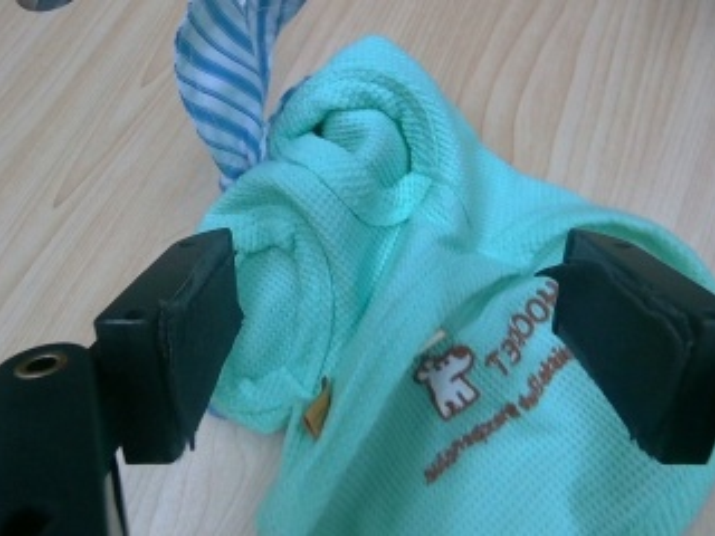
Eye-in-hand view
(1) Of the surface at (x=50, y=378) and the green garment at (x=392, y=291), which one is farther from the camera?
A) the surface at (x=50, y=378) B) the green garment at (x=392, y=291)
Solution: B)
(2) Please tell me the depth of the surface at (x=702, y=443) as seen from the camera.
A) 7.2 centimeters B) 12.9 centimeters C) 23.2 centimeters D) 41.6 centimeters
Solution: A)
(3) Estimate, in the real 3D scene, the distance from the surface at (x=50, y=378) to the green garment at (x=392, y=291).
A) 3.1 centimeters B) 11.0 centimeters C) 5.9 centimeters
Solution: B)
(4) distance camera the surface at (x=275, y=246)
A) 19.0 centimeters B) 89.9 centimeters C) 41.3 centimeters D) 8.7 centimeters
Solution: A)
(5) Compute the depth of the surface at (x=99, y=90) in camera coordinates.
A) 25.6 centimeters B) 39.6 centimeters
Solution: A)
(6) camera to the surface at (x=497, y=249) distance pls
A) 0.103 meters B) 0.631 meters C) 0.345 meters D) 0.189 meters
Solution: D)
